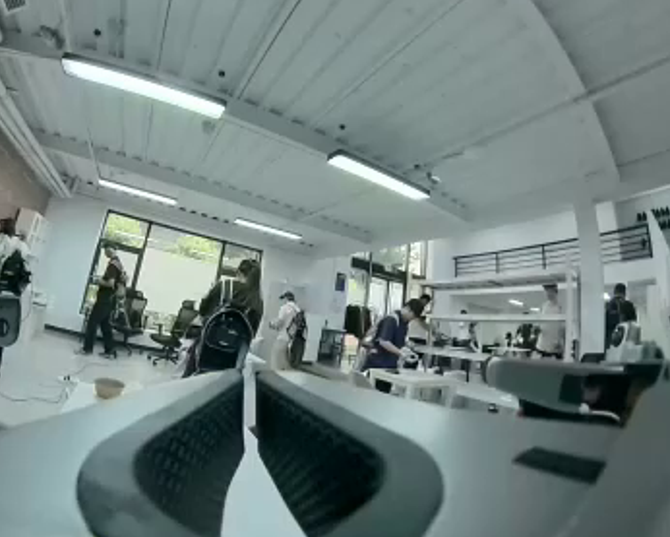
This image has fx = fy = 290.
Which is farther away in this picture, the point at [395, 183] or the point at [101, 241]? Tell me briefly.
The point at [101, 241] is deeper.
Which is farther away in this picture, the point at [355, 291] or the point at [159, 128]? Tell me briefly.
The point at [355, 291] is deeper.
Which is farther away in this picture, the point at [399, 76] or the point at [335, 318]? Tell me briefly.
The point at [335, 318] is deeper.
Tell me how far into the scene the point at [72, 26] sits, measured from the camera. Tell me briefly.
The camera is 1.13 meters from the point at [72, 26].
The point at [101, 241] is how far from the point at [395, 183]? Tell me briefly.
roughly 4.81 meters
